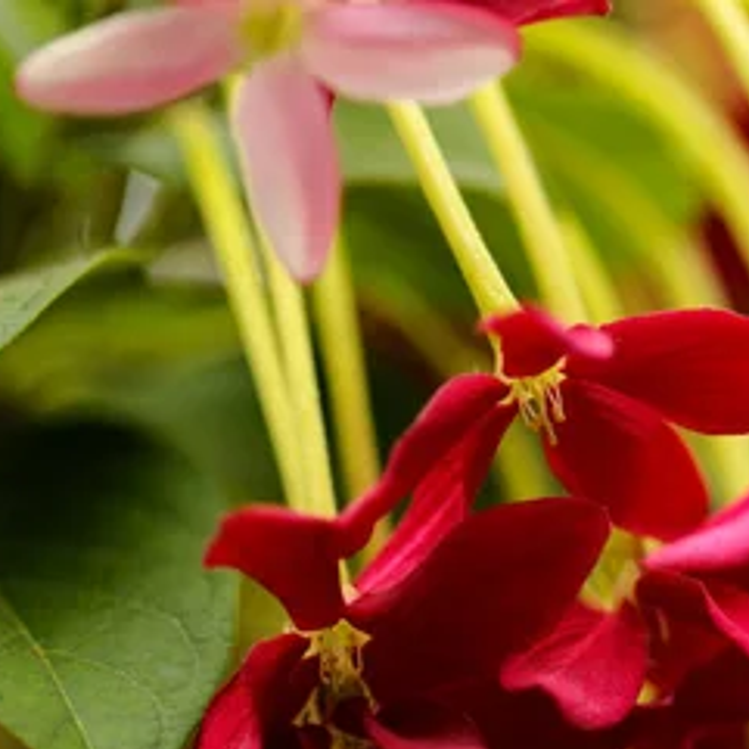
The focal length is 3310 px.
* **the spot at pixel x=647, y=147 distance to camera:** 32.0 cm
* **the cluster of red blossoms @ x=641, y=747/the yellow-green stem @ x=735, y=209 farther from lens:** the yellow-green stem
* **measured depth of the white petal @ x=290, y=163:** 23.2 cm
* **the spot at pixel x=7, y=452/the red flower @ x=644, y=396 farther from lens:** the spot at pixel x=7, y=452
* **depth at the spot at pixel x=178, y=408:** 34.8 cm
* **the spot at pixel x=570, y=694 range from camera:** 23.0 cm
